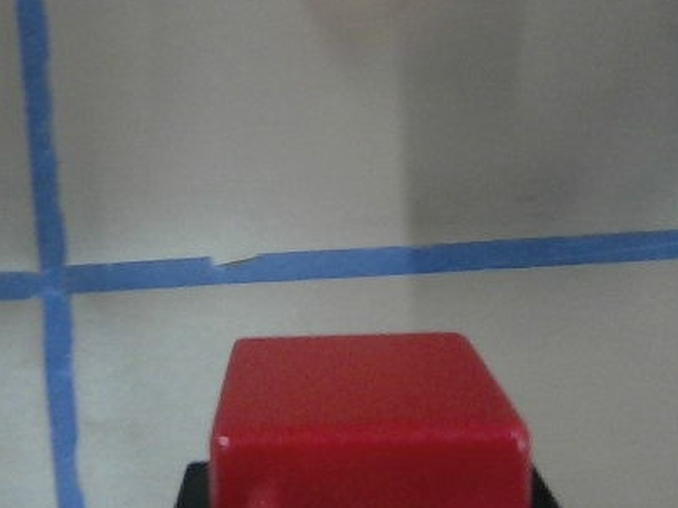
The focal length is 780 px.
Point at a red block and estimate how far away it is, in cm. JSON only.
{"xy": [371, 466], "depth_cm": 11.8}
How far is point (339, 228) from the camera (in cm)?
26.3
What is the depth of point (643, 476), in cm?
27.2
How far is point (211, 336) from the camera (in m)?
0.269
